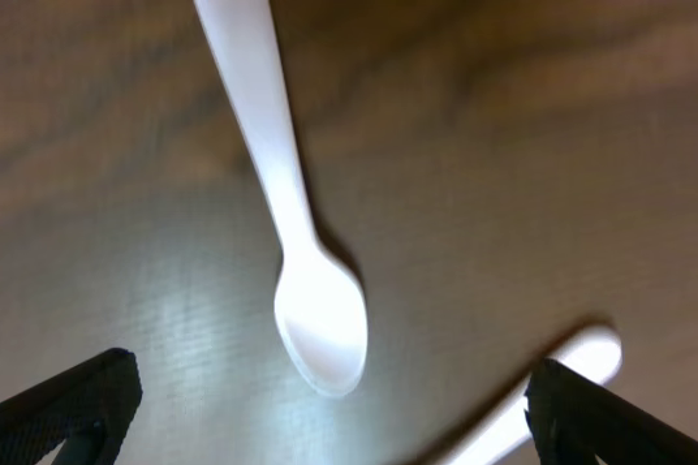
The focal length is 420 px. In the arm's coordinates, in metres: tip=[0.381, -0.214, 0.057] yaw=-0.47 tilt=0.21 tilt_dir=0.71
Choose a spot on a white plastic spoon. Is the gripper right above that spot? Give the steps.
White plastic spoon: pixel (321, 301)
Going straight down, the gripper lands at: (316, 289)
Error right in the picture ≈ 0.001 m
Error up in the picture ≈ -0.005 m
Picture right, in the arm's axes = (cos(yaw), sin(yaw)) = (cos(-0.47), sin(-0.47)) = (0.892, -0.453)
Picture up, in the arm's axes = (-sin(yaw), cos(yaw)) = (0.453, 0.892)
Move = error right * picture right + error up * picture up = 0.001 * (0.892, -0.453) + (-0.005) * (0.453, 0.892) = (-0.001, -0.005) m
Goal = tip + move = (0.381, -0.214) + (-0.001, -0.005) = (0.380, -0.219) m
Length of the move = sqrt((-0.001)^2 + (-0.005)^2) = 0.005 m
Lined up (within 0.02 m)? 0.005 < 0.02, so yes
